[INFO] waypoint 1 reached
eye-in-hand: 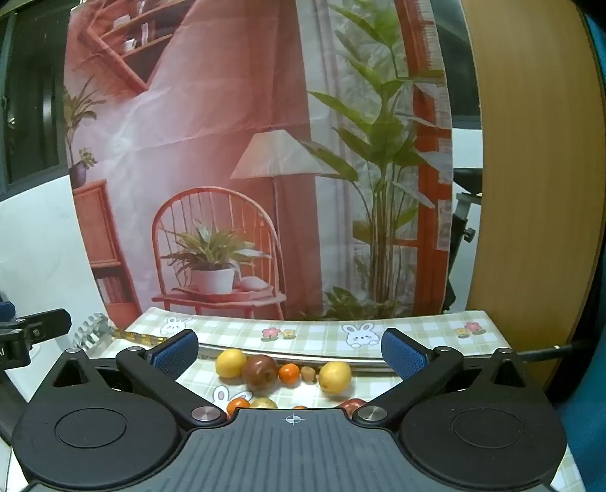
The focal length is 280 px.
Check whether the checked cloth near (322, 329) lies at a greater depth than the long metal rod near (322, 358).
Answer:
yes
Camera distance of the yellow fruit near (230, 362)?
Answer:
48.0 centimetres
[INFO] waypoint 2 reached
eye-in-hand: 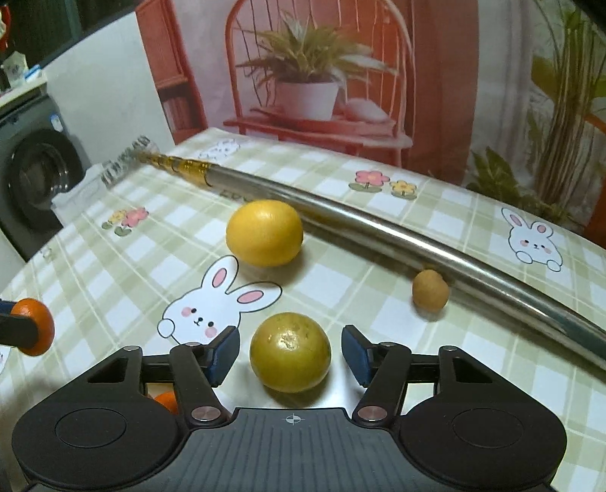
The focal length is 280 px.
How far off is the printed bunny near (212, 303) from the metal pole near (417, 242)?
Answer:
16.4 centimetres
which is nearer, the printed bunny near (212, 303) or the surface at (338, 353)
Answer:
the surface at (338, 353)
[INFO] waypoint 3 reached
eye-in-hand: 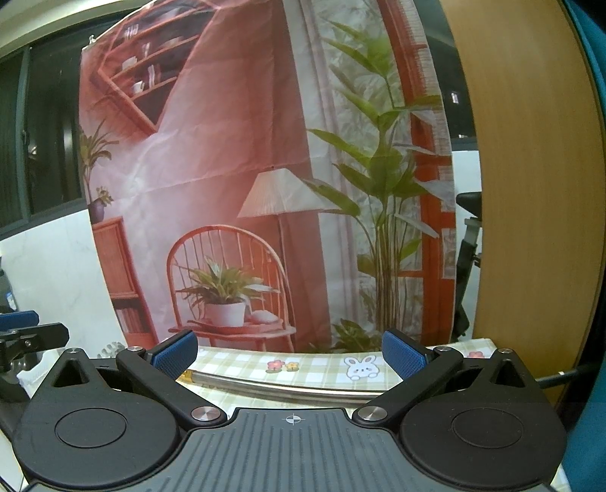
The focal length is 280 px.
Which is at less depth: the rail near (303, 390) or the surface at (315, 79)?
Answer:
the rail near (303, 390)
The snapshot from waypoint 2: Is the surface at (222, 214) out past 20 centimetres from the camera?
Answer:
yes
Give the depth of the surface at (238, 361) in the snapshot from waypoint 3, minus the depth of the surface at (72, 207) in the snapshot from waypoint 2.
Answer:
-19.3 centimetres
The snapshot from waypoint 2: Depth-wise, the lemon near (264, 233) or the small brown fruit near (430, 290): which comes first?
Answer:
the small brown fruit
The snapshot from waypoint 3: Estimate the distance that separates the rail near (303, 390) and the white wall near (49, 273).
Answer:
149.4 centimetres
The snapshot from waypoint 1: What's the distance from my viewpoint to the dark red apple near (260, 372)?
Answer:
45.1 centimetres
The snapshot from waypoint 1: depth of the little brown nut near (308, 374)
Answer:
47.3 centimetres
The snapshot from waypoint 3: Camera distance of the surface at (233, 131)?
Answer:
71.4 centimetres
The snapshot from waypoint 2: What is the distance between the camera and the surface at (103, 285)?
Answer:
25.0 centimetres
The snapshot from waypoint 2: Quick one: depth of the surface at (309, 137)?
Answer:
57.5 centimetres
